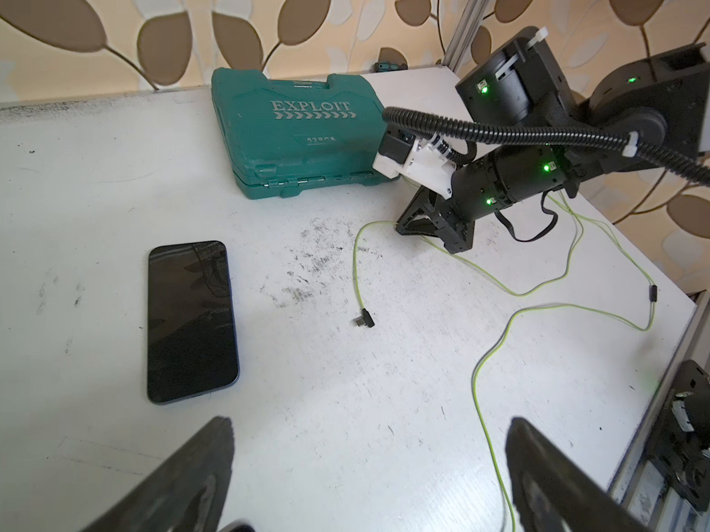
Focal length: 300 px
### What depth does the camera see the spot at <474, 367> at?
338 millimeters.

### Estimate the distance between the camera and the spot at <295, 458>.
258 millimeters.

### please estimate depth for the spot at <469, 247>
345 millimeters.

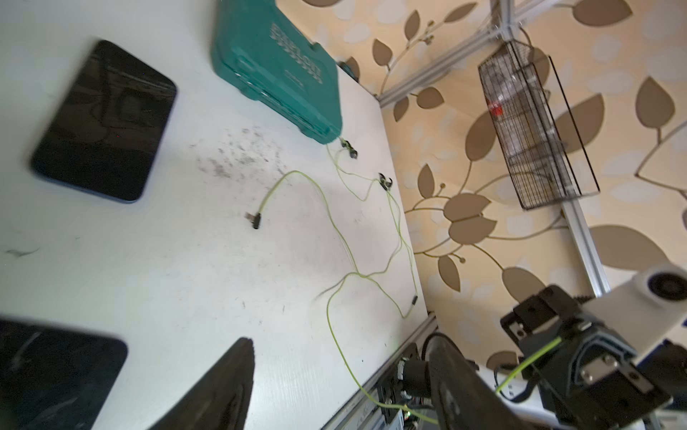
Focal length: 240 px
### What depth does the camera see the spot at <76, 89> at?
211 millimeters.

### Estimate the distance between the camera and the spot at <311, 343>.
357 millimeters.

### please estimate depth for the spot at <160, 38>
290 millimeters.

